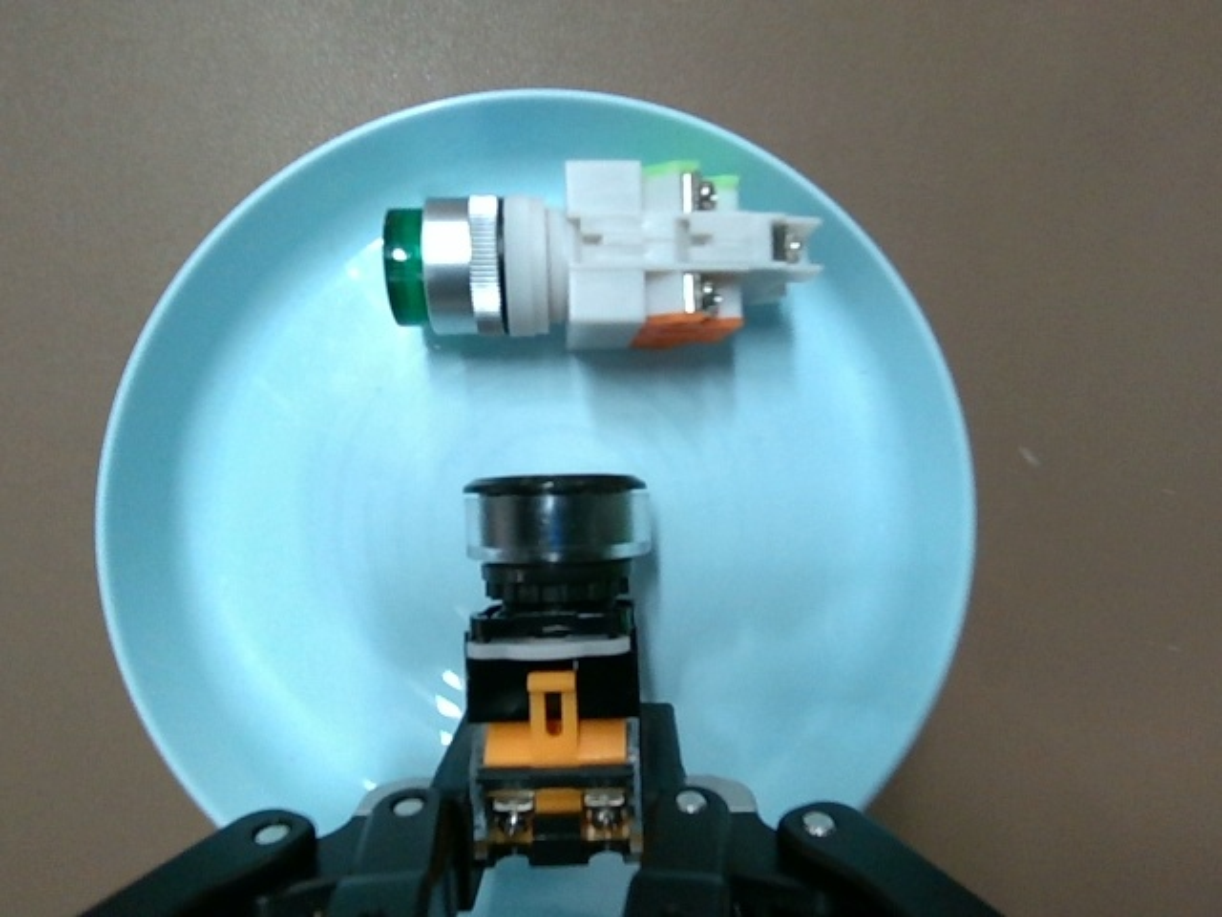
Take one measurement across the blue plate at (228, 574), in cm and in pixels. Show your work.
Real size ≈ 18.2 cm
Edges: (102, 465), (969, 451)
Apparent size = √((969 - 102)² + (465 - 451)²) = 867 px
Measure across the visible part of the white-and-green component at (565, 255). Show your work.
Real size ≈ 8.1 cm
Edges: (384, 255), (806, 255)
Apparent size = 806 - 384 = 422 px
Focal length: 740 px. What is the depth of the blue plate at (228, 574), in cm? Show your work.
Distance from the camera = focal length · real size / apparent size = 740 · 18.2 / 867 = 15.5 cm
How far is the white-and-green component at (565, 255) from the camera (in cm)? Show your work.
Distance from the camera = focal length · real size / apparent size = 740 · 8.1 / 422 = 14.2 cm
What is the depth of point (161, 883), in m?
0.098
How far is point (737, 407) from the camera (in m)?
0.170
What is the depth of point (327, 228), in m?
0.158
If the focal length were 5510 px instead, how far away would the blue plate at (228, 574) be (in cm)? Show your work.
Distance from the camera = focal length · real size / apparent size = 5510 · 18.2 / 867 = 115.7 cm
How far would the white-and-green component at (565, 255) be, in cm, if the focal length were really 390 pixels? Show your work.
Distance from the camera = focal length · real size / apparent size = 390 · 8.1 / 422 = 7.5 cm
